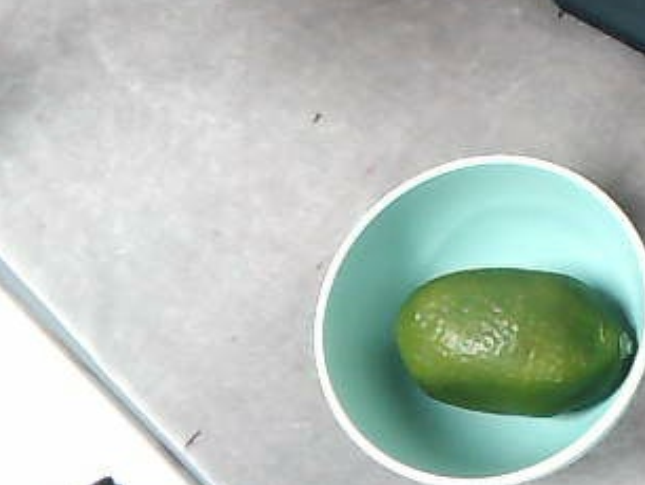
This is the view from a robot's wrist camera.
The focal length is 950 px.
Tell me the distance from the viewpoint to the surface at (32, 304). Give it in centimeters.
49.3
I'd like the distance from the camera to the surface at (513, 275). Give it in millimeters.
327
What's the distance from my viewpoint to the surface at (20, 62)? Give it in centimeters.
55.6
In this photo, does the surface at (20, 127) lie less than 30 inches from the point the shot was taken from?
yep
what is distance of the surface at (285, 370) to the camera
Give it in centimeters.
40.5
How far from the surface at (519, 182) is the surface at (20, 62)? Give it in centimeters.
33.1
